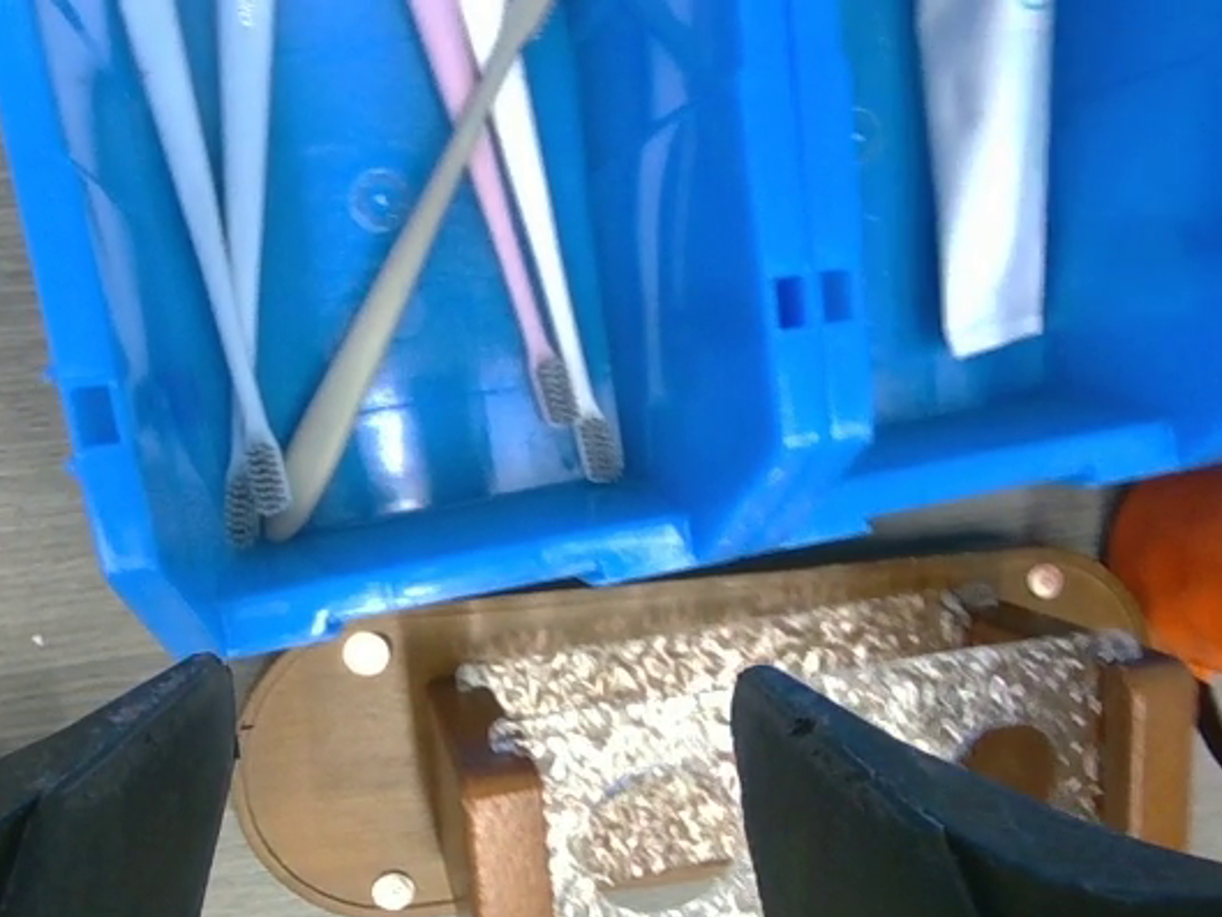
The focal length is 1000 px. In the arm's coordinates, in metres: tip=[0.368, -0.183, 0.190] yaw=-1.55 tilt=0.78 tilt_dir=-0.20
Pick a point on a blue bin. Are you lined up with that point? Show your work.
Blue bin: pixel (731, 144)
Going straight down, the gripper lands at: (395, 579)
Error right in the image ≈ 0.065 m
Error up in the image ≈ 0.098 m
Image right, in the arm's axes = (cos(yaw), sin(yaw)) = (cos(-1.55), sin(-1.55)) = (0.021, -1.000)
Image up, in the arm's axes = (-sin(yaw), cos(yaw)) = (1.000, 0.021)
Move = error right · image right + error up · image up = 0.065 · (0.021, -1.000) + 0.098 · (1.000, 0.021) = (0.099, -0.063) m
New position = tip + move = (0.368, -0.183) + (0.099, -0.063) = (0.467, -0.246) m
Distance to move = √(0.099² + (-0.063)²) = 0.117 m
Lined up (within 0.02 m)? 0.117 ≥ 0.02, so no
